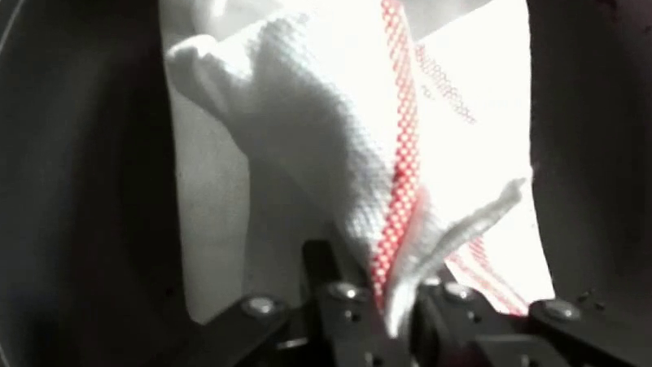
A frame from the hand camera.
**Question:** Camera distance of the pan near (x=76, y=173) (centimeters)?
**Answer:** I'd estimate 23.4 cm.

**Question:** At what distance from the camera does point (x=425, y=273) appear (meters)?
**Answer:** 0.136 m.

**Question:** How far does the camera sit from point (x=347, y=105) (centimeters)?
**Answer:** Approximately 13.8 cm.

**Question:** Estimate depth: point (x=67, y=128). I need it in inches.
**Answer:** It's roughly 8.9 in from the lens.

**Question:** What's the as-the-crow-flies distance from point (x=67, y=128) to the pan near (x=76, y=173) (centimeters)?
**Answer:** 1.9 cm

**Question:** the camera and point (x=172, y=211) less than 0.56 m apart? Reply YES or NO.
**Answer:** YES.

